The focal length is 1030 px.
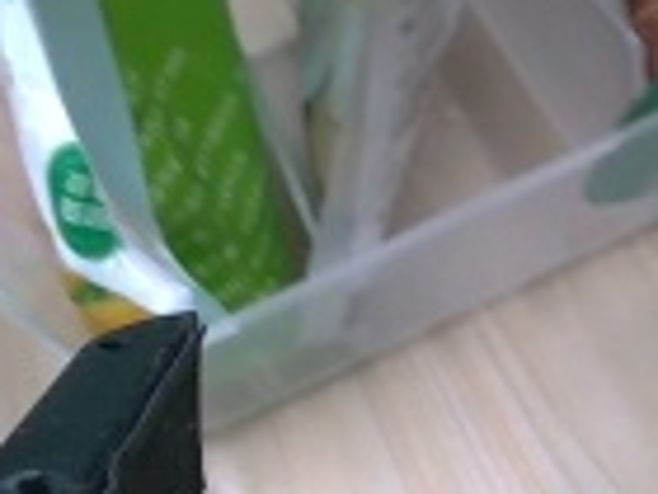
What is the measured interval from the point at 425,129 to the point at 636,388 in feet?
0.337

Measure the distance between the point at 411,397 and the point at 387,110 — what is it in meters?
0.077

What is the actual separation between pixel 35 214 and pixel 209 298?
0.224ft

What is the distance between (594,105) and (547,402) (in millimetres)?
94

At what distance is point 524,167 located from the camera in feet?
0.926

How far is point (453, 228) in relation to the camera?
0.215 metres

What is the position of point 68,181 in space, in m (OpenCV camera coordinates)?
(-0.054, -0.013, 0.217)

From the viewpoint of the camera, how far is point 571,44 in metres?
0.303

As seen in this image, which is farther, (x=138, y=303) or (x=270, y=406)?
(x=270, y=406)

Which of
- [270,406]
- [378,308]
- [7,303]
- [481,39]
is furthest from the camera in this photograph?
[481,39]

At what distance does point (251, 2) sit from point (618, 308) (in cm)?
15.0

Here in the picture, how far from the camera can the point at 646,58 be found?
0.273 m

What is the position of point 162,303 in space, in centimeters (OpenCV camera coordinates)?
(-3.6, 1.2, 22.1)

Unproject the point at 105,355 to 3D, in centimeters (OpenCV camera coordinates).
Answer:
(-2.0, 1.0, 9.3)

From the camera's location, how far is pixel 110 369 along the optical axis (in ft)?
0.294

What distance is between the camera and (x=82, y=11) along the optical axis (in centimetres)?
20.3

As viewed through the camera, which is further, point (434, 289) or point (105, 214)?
point (434, 289)

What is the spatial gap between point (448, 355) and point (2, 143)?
124 millimetres

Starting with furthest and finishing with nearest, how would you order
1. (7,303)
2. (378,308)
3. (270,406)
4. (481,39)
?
(481,39) > (270,406) > (378,308) > (7,303)

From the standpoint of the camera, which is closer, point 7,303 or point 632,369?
point 7,303

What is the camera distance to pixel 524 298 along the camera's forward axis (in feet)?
0.846

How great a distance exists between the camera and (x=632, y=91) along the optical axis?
287 mm

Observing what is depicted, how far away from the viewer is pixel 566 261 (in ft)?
0.834
